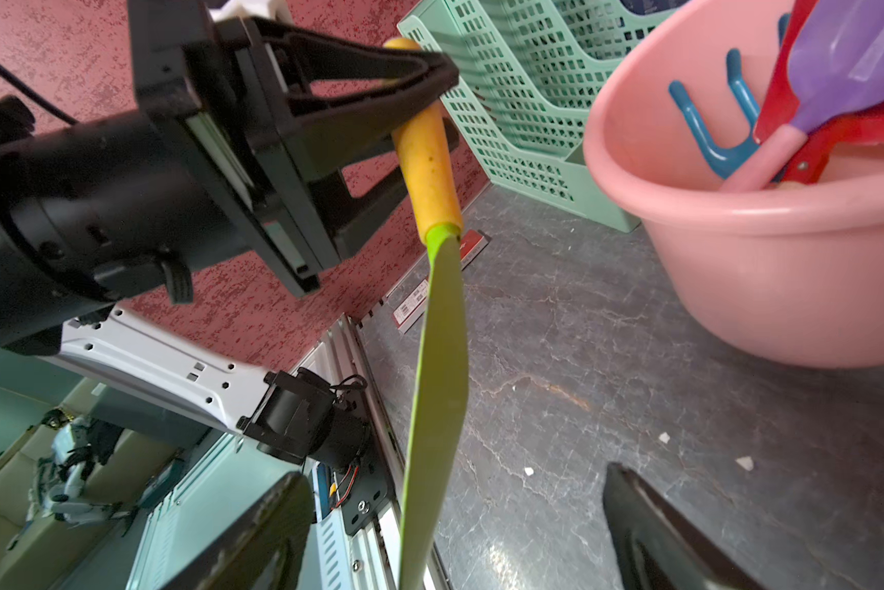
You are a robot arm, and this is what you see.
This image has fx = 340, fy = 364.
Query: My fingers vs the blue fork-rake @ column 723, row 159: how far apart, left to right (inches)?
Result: 7.7 in right, roughly.
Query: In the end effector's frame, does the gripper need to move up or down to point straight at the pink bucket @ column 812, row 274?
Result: It's up.
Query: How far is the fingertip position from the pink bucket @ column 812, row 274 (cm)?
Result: Close to 17.9 cm.
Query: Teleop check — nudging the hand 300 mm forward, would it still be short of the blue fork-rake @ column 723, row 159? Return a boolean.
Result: false
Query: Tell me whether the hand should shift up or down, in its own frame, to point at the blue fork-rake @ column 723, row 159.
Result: The gripper should go up.
